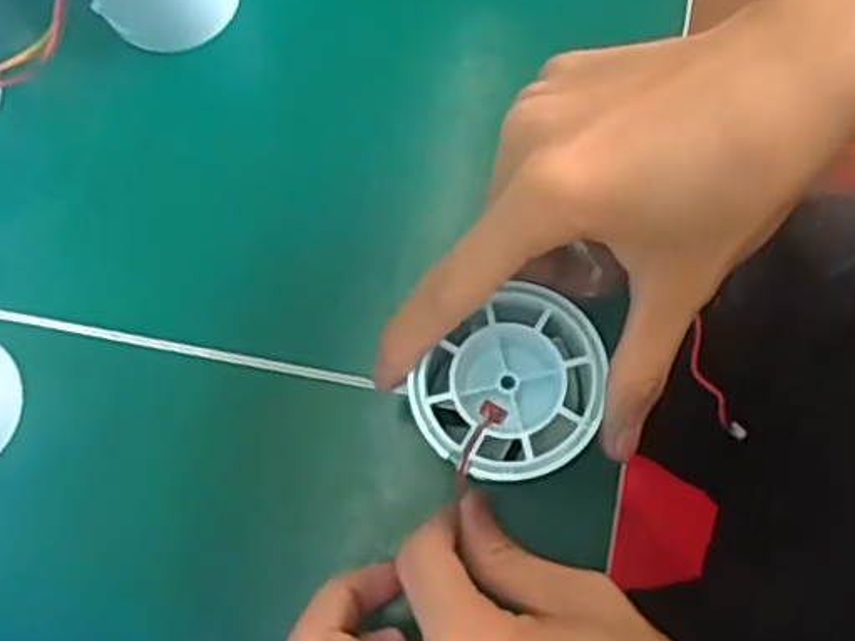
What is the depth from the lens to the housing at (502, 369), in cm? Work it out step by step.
Edges: (442, 460), (593, 323)
Physical size parallel to the image plane ≈ 5.9 cm
Size in pixels = √((593 - 442)² + (460 - 323)²) = 204 px
Focal length ≈ 950 px
Depth = focal length × physical size / size in pixels = 950 × 5.9 / 204 = 27.5 cm
